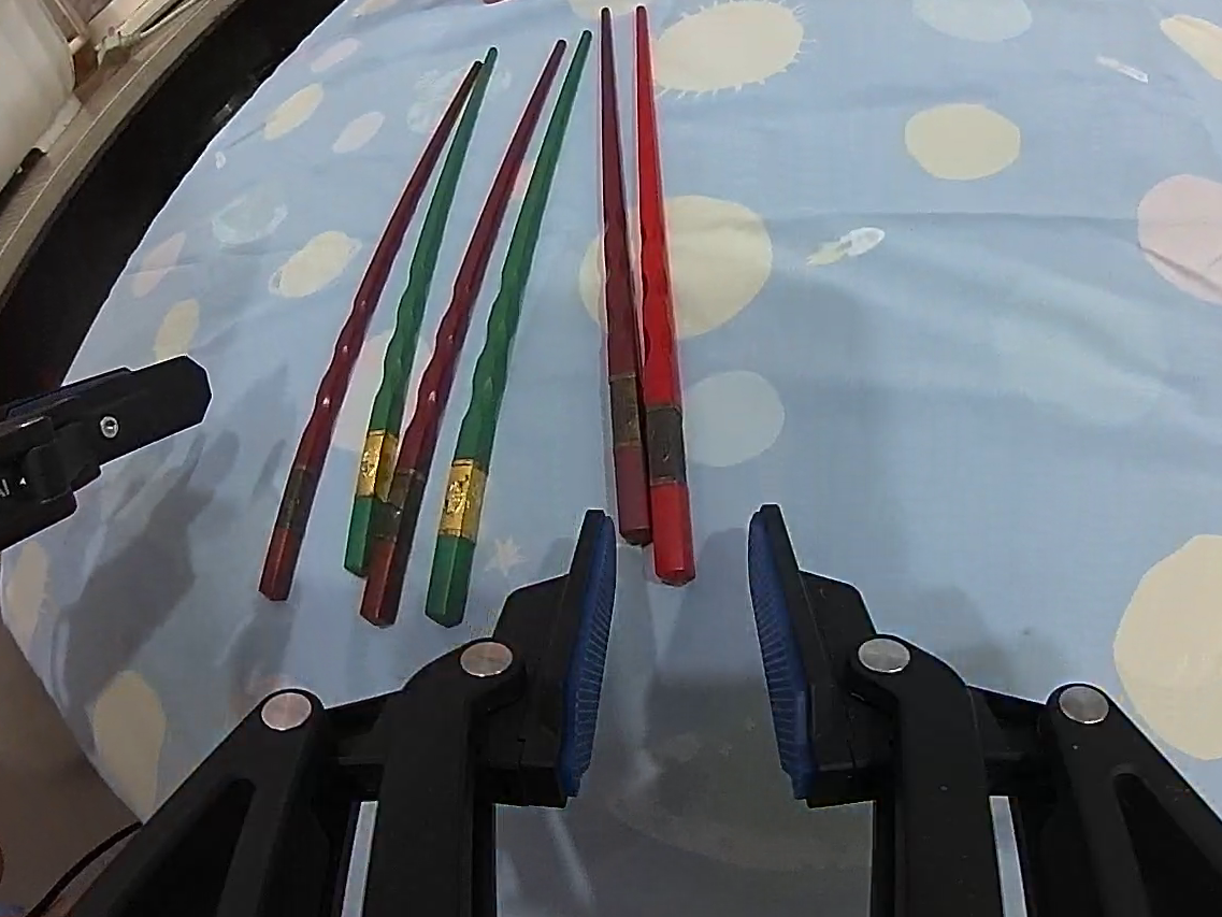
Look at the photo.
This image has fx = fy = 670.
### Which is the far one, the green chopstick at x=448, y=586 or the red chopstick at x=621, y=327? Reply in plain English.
Comparing the red chopstick at x=621, y=327 and the green chopstick at x=448, y=586, the more distant object is the red chopstick.

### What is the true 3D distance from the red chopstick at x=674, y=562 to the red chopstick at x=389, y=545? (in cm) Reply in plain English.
Between the red chopstick at x=674, y=562 and the red chopstick at x=389, y=545, the distance is 7 cm.

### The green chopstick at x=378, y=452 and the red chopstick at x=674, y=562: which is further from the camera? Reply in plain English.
Of the pair the green chopstick at x=378, y=452 and the red chopstick at x=674, y=562, the one farther out is the green chopstick.

